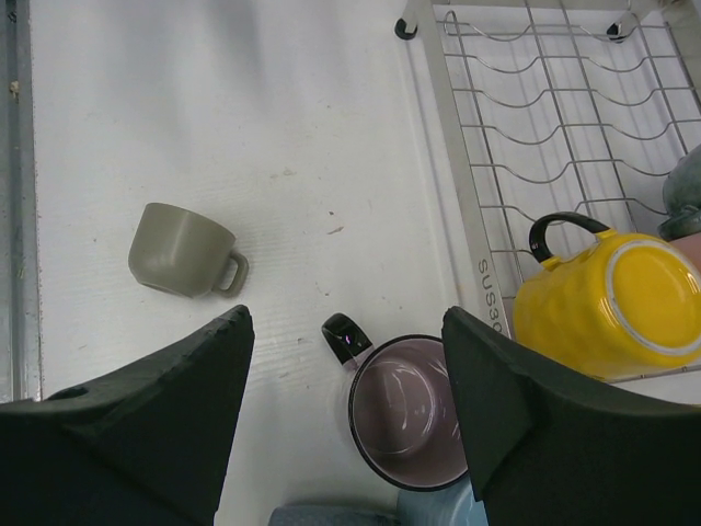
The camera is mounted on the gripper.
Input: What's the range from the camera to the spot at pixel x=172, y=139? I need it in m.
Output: 0.371 meters
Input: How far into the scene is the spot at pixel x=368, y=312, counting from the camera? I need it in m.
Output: 0.354 meters
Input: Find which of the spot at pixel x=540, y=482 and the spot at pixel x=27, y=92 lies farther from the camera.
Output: the spot at pixel x=27, y=92
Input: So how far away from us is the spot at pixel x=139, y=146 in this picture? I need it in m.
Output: 0.364 meters
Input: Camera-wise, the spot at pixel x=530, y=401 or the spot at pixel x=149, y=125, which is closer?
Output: the spot at pixel x=530, y=401
